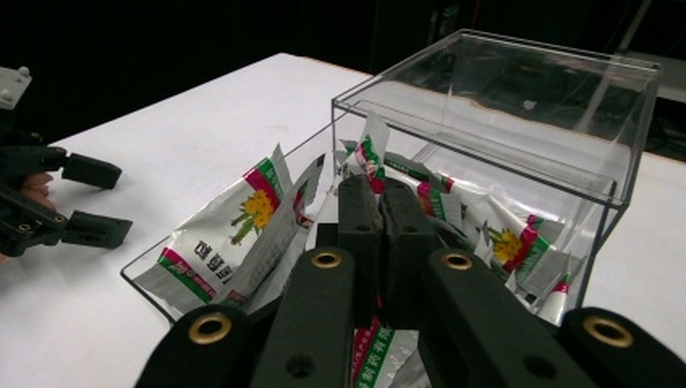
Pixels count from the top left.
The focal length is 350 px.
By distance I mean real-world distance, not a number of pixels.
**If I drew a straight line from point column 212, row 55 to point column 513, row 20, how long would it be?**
Estimated: 127.4 centimeters.

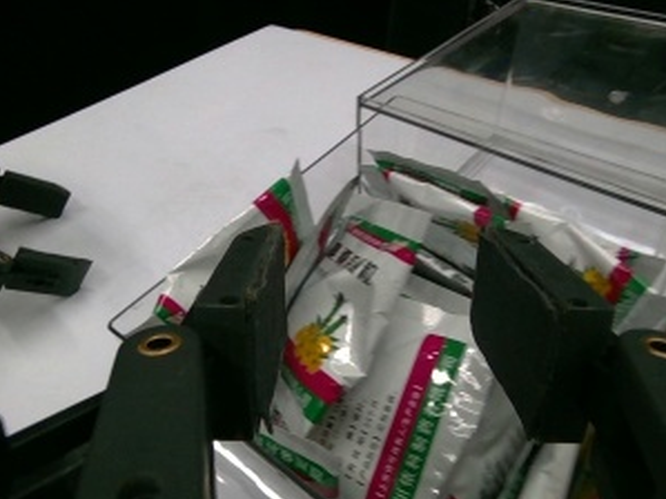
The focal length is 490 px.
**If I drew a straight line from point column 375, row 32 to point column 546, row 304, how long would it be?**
Estimated: 173.9 centimeters.

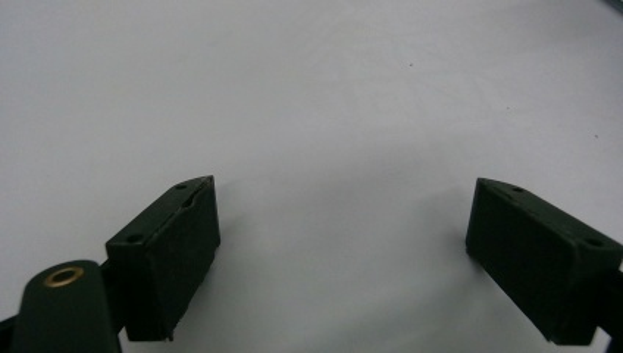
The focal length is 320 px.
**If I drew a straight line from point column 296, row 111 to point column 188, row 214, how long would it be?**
Estimated: 7.1 centimeters.

